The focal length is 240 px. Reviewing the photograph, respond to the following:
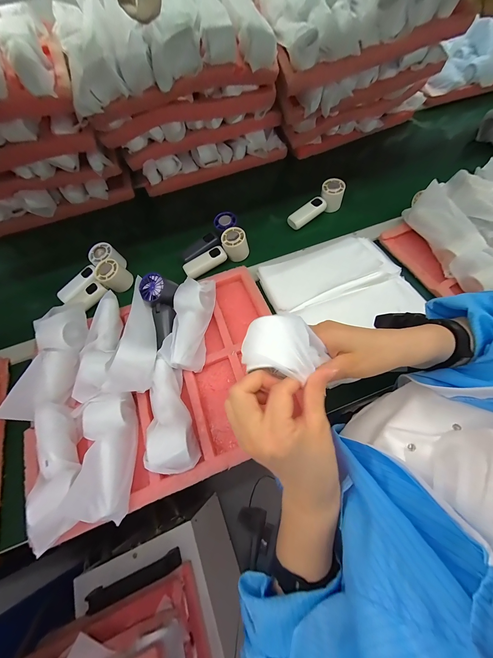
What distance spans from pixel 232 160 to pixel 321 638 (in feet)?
2.821

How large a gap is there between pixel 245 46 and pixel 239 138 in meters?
0.166

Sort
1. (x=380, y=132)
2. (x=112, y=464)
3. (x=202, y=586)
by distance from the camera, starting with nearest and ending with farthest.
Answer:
(x=112, y=464), (x=202, y=586), (x=380, y=132)

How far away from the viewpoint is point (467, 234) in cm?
45.8

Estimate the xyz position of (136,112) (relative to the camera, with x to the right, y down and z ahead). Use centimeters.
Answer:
(-24.0, -47.1, 50.8)

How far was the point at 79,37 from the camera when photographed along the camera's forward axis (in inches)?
17.24

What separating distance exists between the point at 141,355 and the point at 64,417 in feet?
0.490

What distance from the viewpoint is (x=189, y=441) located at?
1.120 feet

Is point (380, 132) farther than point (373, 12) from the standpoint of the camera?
Yes

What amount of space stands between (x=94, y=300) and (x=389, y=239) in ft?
2.149

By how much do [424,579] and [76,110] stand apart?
0.808 metres

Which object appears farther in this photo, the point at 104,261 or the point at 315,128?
the point at 315,128

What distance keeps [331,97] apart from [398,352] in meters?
0.678

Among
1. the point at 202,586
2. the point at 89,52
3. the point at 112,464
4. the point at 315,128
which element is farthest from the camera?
the point at 315,128

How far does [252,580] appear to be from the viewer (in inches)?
9.71

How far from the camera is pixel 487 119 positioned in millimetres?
674

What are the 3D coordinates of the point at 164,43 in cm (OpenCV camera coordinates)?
(-14.8, -51.9, 42.2)

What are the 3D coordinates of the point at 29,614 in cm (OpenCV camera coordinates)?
(-48.5, 63.9, 55.1)

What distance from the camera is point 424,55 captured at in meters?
0.561

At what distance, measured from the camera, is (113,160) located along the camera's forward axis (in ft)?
2.013

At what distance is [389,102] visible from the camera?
2.212 feet

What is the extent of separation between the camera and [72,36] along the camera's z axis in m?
0.441

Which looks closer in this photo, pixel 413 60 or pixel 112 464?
pixel 112 464
